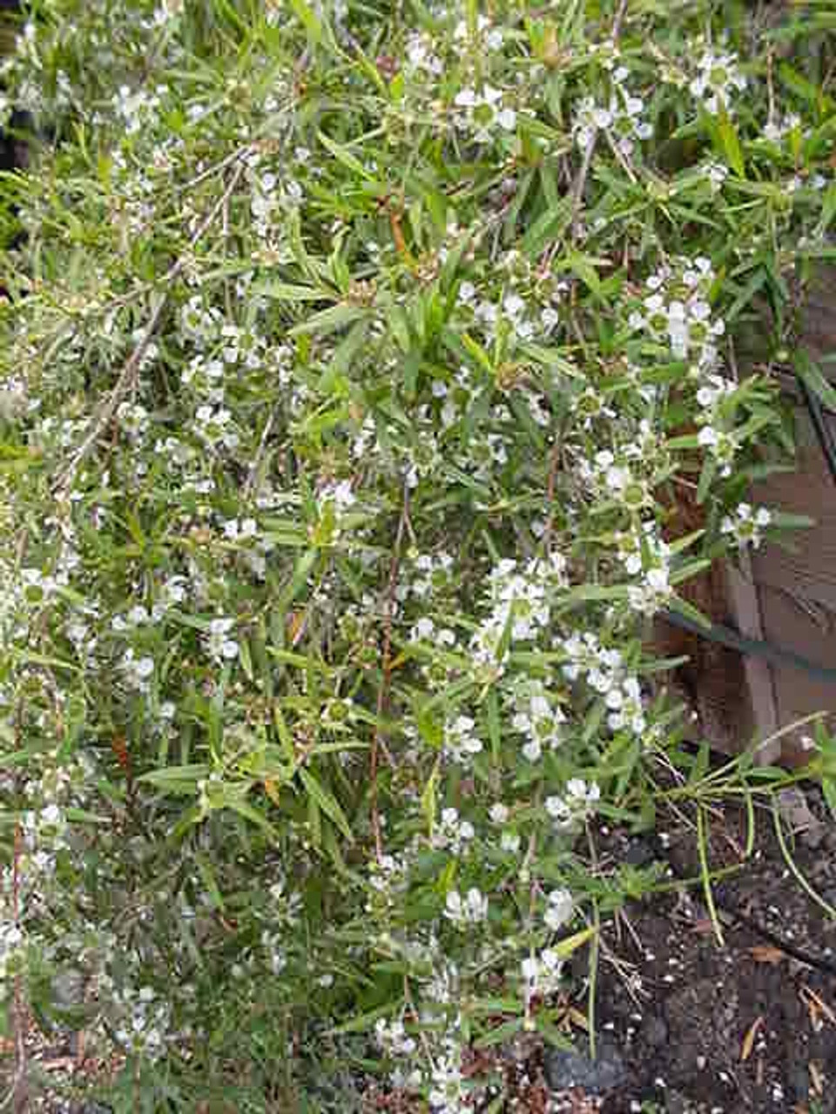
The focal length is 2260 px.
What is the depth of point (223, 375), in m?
0.719
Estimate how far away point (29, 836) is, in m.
0.670
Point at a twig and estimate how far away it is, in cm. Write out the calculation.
Pixel: (386, 675)
Edge pixels: (379, 859), (406, 485)
Apparent size = √((406 − 379)² + (859 − 485)²) = 375 px
True size ≈ 11.4 cm
Distance from the camera = focal length × true size ÷ apparent size = 2260 × 11.4 ÷ 375 = 68.7 cm
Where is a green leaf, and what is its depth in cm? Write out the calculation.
Pixel: (330, 320)
Edge pixels: (289, 334), (366, 309)
Apparent size = √((366 − 289)² + (334 − 309)²) = 81 px
True size ≈ 2.3 cm
Distance from the camera = focal length × true size ÷ apparent size = 2260 × 2.3 ÷ 81 = 64.2 cm
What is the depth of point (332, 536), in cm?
64.4
